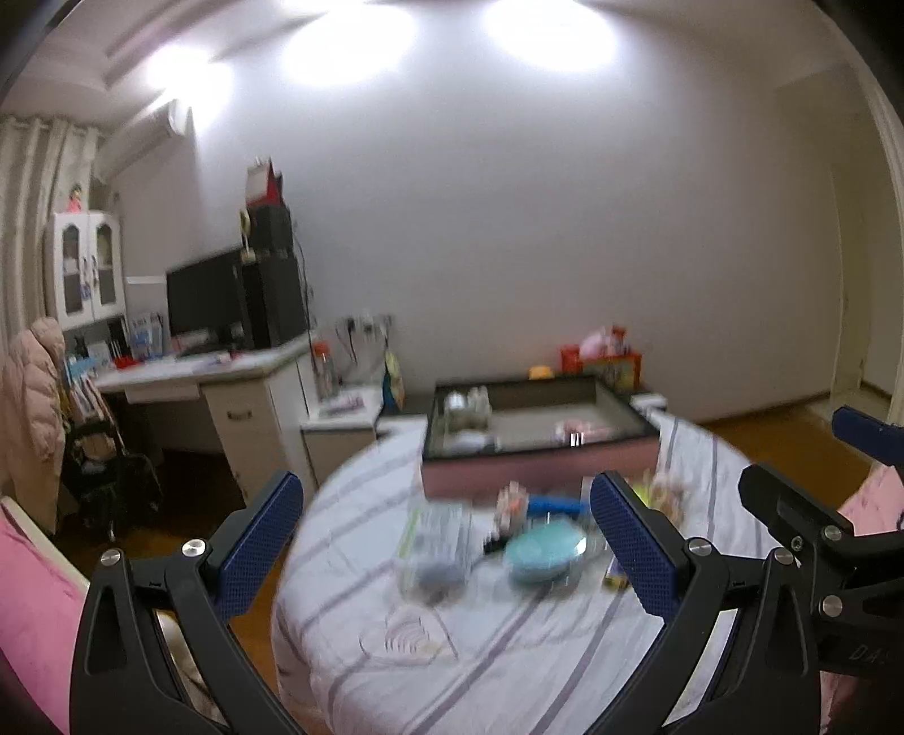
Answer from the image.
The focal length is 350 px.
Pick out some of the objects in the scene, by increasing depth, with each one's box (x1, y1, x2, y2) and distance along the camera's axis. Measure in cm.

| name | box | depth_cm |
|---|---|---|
| turquoise oval case | [503, 519, 587, 582] | 23.8 |
| clear plastic package | [397, 500, 472, 596] | 24.6 |
| blue cylindrical object | [527, 495, 589, 518] | 31.4 |
| pink open box | [421, 375, 659, 503] | 54.1 |
| white desk | [95, 334, 382, 503] | 104.9 |
| black computer tower | [240, 250, 308, 349] | 119.5 |
| black computer monitor | [166, 247, 243, 350] | 130.5 |

